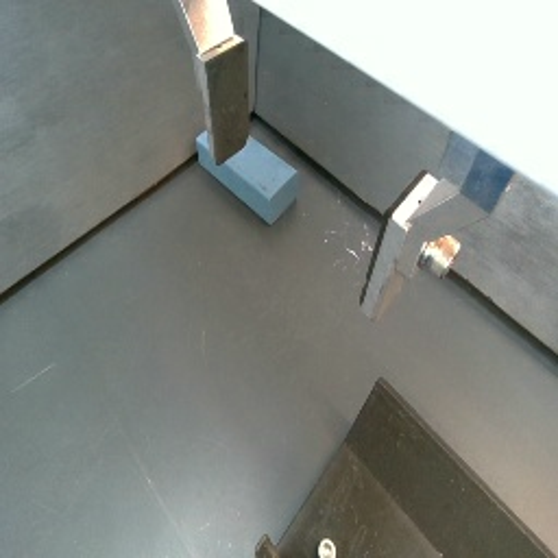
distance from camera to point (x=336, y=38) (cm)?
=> 7.9 centimeters
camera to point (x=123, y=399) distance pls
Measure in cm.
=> 24.0 centimeters
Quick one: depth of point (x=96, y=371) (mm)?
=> 250 millimeters
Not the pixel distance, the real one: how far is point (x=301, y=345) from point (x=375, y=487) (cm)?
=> 8.9 centimeters
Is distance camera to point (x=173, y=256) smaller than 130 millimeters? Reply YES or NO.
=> NO
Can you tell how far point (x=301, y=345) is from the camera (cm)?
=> 26.2 centimeters
